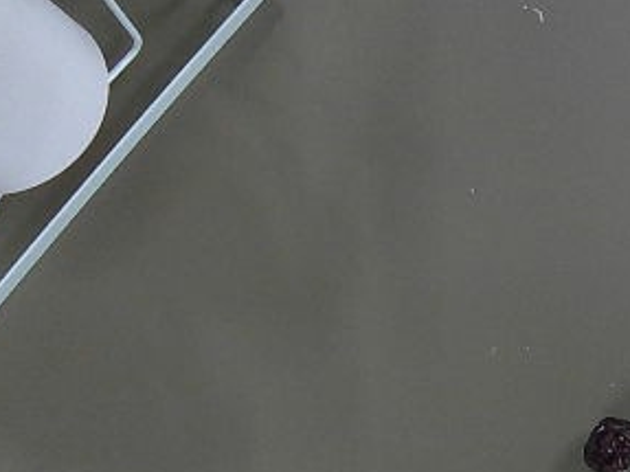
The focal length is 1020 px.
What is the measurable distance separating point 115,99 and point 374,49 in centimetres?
11.8

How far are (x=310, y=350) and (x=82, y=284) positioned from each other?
0.336ft

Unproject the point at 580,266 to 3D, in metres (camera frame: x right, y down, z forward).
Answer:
(0.119, 0.014, 0.449)

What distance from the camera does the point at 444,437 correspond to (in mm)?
439

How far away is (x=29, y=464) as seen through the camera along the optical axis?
0.448 metres

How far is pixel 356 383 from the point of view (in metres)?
0.446

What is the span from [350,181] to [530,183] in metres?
0.082

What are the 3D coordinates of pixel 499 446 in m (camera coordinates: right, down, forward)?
(0.080, 0.092, 0.437)

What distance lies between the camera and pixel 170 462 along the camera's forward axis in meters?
0.445

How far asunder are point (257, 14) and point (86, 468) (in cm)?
21.4

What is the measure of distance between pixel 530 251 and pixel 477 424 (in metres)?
0.081

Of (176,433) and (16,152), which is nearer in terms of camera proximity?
(16,152)

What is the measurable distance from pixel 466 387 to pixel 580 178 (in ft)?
0.357

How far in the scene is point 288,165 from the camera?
46.6 centimetres

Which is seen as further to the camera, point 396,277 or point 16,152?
point 396,277

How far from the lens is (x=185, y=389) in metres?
0.450

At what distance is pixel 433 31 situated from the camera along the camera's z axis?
0.475 metres

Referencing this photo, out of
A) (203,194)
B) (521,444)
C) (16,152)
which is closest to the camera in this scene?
(16,152)

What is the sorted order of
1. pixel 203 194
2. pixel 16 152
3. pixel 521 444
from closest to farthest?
pixel 16 152 < pixel 521 444 < pixel 203 194

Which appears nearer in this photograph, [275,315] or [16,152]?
[16,152]

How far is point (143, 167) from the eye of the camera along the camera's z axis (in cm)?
47.0

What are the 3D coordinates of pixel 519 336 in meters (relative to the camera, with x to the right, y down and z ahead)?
(0.090, 0.045, 0.445)

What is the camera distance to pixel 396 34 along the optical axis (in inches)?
18.72
